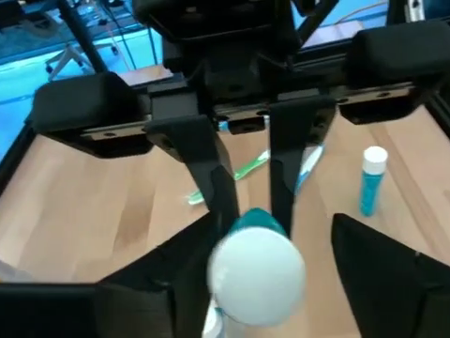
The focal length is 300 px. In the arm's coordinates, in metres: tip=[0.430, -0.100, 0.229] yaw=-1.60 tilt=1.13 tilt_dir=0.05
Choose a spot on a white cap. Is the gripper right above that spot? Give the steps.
White cap: at (256, 268)
Going straight down, the gripper lands at: (275, 225)
Gap right in the image ≈ -0.004 m
Gap up in the image ≈ -0.030 m
Image right, in the arm's axes = (cos(yaw), sin(yaw)) = (cos(-1.60), sin(-1.60)) = (-0.029, -1.000)
Image up, in the arm's axes = (-sin(yaw), cos(yaw)) = (1.000, -0.029)
Move = gap right · image right + gap up · image up = -0.004 · (-0.029, -1.000) + (-0.030) · (1.000, -0.029) = (-0.030, 0.005) m
Goal = tip + move = (0.430, -0.100) + (-0.030, 0.005) = (0.400, -0.095) m
Distance to move = √((-0.030)² + 0.005²) = 0.030 m
Lined up (within 0.02 m)? 0.030 ≥ 0.02, so no
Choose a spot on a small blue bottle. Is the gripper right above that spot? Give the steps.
Small blue bottle: at (374, 154)
Going straight down, the gripper lands at: (275, 225)
Gap right in the image ≈ 0.095 m
Gap up in the image ≈ 0.163 m
Image right, in the arm's axes = (cos(yaw), sin(yaw)) = (cos(-1.60), sin(-1.60)) = (-0.029, -1.000)
Image up, in the arm's axes = (-sin(yaw), cos(yaw)) = (1.000, -0.029)
Move = gap right · image right + gap up · image up = 0.095 · (-0.029, -1.000) + 0.163 · (1.000, -0.029) = (0.160, -0.100) m
Goal = tip + move = (0.430, -0.100) + (0.160, -0.100) = (0.590, -0.200) m
Distance to move = √(0.160² + (-0.100)²) = 0.189 m
Lined up (within 0.02 m)? 0.189 ≥ 0.02, so no
